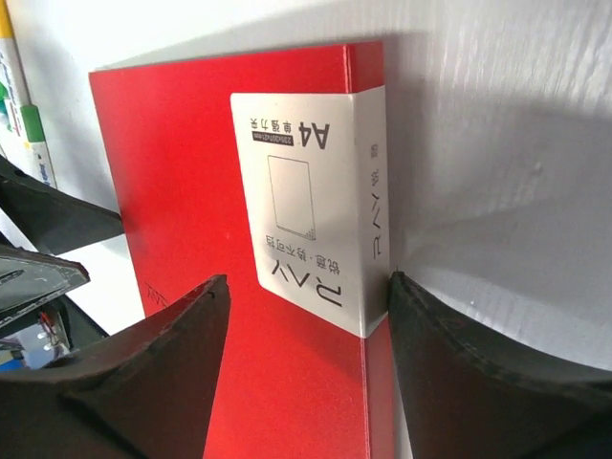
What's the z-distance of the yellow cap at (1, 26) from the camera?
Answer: 32.7 cm
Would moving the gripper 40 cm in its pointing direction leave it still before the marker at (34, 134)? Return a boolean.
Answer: false
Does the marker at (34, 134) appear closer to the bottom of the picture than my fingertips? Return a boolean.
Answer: false
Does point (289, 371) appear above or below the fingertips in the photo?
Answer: below
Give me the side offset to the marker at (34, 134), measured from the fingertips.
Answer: 24.3 cm left
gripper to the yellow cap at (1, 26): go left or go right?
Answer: left
